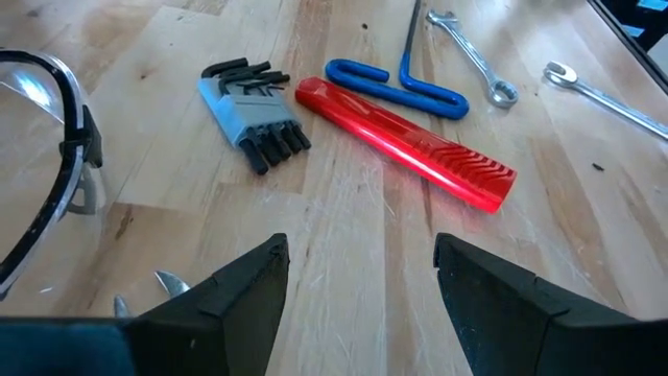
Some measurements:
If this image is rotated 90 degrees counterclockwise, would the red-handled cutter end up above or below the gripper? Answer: above
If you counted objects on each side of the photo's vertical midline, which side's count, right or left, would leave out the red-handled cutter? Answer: left
